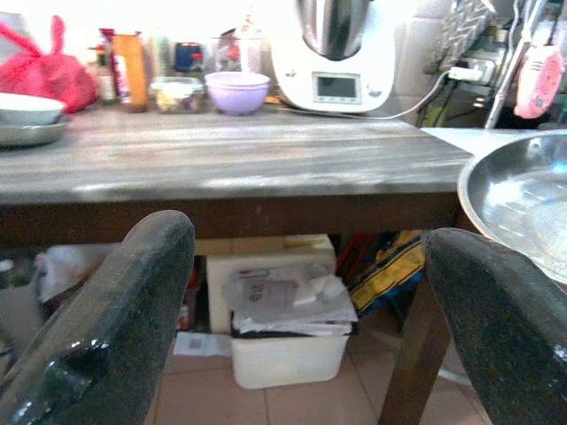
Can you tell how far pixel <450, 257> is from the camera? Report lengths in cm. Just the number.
9.1
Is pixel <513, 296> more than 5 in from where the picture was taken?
No.
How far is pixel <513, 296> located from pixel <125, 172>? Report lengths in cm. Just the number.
46.5
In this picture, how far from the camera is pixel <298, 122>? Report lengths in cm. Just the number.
76.7
